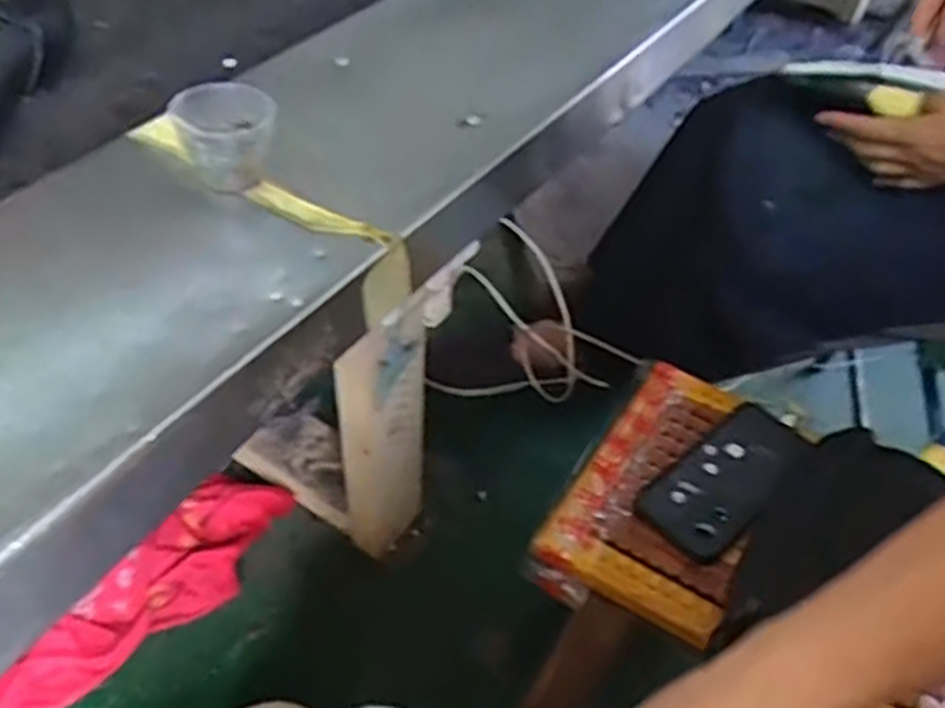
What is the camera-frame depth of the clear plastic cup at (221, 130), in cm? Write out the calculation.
Opposite edges: (165, 113), (277, 113)
Real size parallel to the image plane ≈ 7.5 cm
Size in pixels = 277 - 165 = 112 px
Focal length ≈ 850 px
Distance = focal length · real size / size in pixels = 850 · 7.5 / 112 = 56.9 cm
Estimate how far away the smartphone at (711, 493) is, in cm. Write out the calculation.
Opposite edges: (773, 415), (669, 542)
Real size parallel to the image plane ≈ 14.0 cm
Size in pixels = √((773 - 669)² + (542 - 415)²) = 164 px
Distance = focal length · real size / size in pixels = 850 · 14.0 / 164 = 72.6 cm
